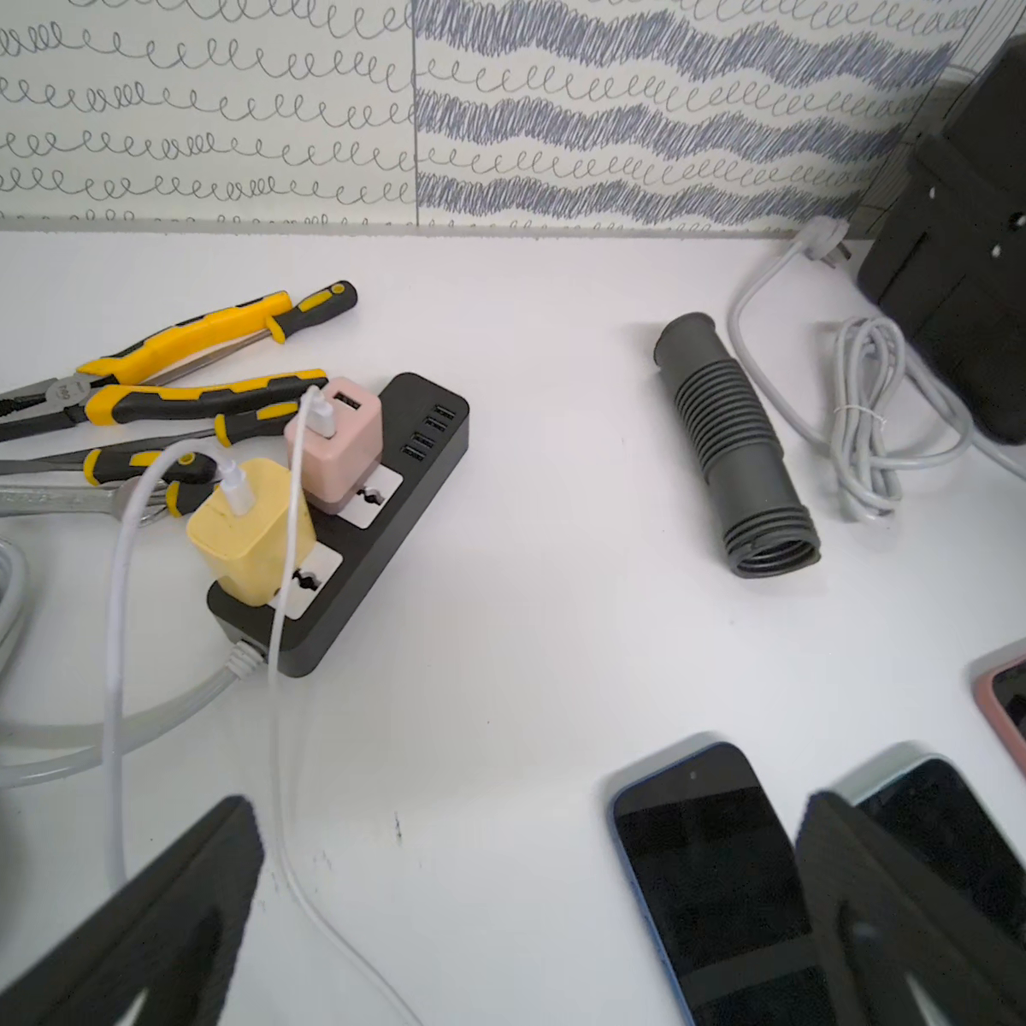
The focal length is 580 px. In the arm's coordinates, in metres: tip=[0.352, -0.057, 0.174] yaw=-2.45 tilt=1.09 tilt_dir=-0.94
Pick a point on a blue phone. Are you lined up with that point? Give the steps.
Blue phone: at (706, 870)
Where the gripper would land, going straight down: (483, 890)
Offset right in the picture: about 0.092 m
Offset up in the picture: about 0.006 m
Picture right, in the arm's axes = (cos(yaw), sin(yaw)) = (cos(-2.45), sin(-2.45)) = (-0.770, -0.638)
Picture up, in the arm's axes = (-sin(yaw), cos(yaw)) = (0.638, -0.770)
Move = offset right * picture right + offset up * picture up = 0.092 * (-0.770, -0.638) + 0.006 * (0.638, -0.770) = (-0.067, -0.063) m
Target = tip + move = (0.352, -0.057) + (-0.067, -0.063) = (0.285, -0.120) m
Length of the move = sqrt((-0.067)^2 + (-0.063)^2) = 0.092 m
Lined up (within 0.02 m)? 0.092 >= 0.02, so no
